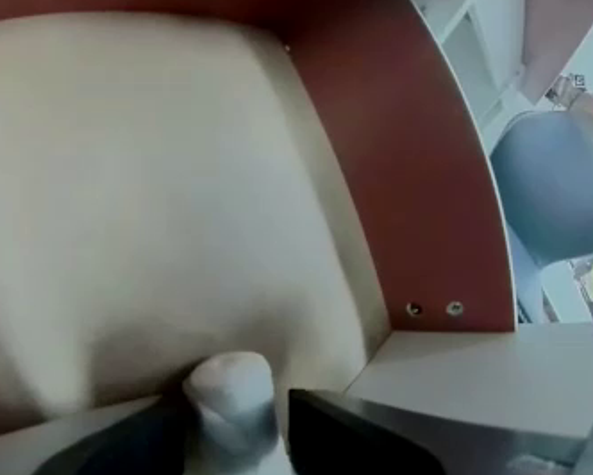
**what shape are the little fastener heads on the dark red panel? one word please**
round

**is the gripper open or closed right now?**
it's partly open, with a white object between its dark fingers.

**What's the camera's distance to the small white cylinder @ x=240, y=443? Reply in plain English.**
It's roughly 9.2 centimetres from the lens.

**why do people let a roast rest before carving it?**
resting helps the meat hold on to its juices when it's cut.

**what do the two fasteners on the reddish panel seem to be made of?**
they seem to be made of metal.

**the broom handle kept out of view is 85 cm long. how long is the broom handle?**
85 cm

